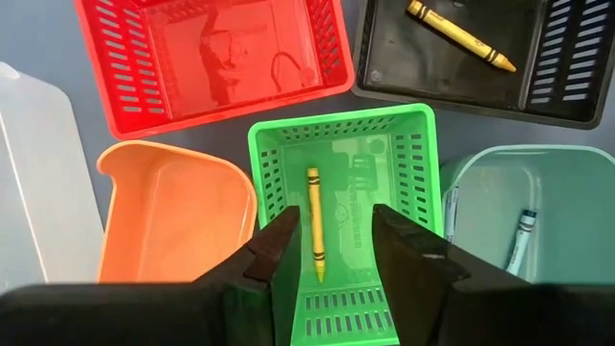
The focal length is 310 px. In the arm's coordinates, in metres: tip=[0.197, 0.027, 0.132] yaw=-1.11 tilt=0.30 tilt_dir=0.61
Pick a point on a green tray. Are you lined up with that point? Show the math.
Green tray: at (341, 206)
Spot straight below the gripper: (327, 183)
Error right in the image: about 0.011 m
Error up in the image: about -0.018 m
Image right, in the arm's axes = (cos(yaw), sin(yaw)) = (cos(-1.11), sin(-1.11)) = (0.445, -0.896)
Image up, in the arm's axes = (-sin(yaw), cos(yaw)) = (0.896, 0.445)
Move = error right * image right + error up * image up = 0.011 * (0.445, -0.896) + (-0.018) * (0.896, 0.445) = (-0.011, -0.018) m
Goal = tip + move = (0.197, 0.027) + (-0.011, -0.018) = (0.186, 0.009) m
Length of the move = sqrt((-0.011)^2 + (-0.018)^2) = 0.021 m
Lined up (within 0.02 m)? 0.021 >= 0.02, so no
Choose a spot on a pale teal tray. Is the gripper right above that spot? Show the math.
Pale teal tray: at (541, 223)
Spot straight below the gripper: (327, 183)
Error right in the image: about 0.167 m
Error up in the image: about -0.030 m
Image right, in the arm's axes = (cos(yaw), sin(yaw)) = (cos(-1.11), sin(-1.11)) = (0.445, -0.896)
Image up, in the arm's axes = (-sin(yaw), cos(yaw)) = (0.896, 0.445)
Move = error right * image right + error up * image up = 0.167 * (0.445, -0.896) + (-0.030) * (0.896, 0.445) = (0.047, -0.163) m
Goal = tip + move = (0.197, 0.027) + (0.047, -0.163) = (0.244, -0.136) m
Length of the move = sqrt(0.047^2 + (-0.163)^2) = 0.170 m
Lined up (within 0.02 m)? 0.170 >= 0.02, so no
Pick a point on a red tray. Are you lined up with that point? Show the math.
Red tray: at (212, 58)
Spot straight below the gripper: (327, 183)
Error right in the image: about -0.087 m
Error up in the image: about 0.096 m
Image right, in the arm's axes = (cos(yaw), sin(yaw)) = (cos(-1.11), sin(-1.11)) = (0.445, -0.896)
Image up, in the arm's axes = (-sin(yaw), cos(yaw)) = (0.896, 0.445)
Move = error right * image right + error up * image up = -0.087 * (0.445, -0.896) + 0.096 * (0.896, 0.445) = (0.047, 0.121) m
Goal = tip + move = (0.197, 0.027) + (0.047, 0.121) = (0.244, 0.148) m
Length of the move = sqrt(0.047^2 + 0.121^2) = 0.130 m
Lined up (within 0.02 m)? 0.130 >= 0.02, so no
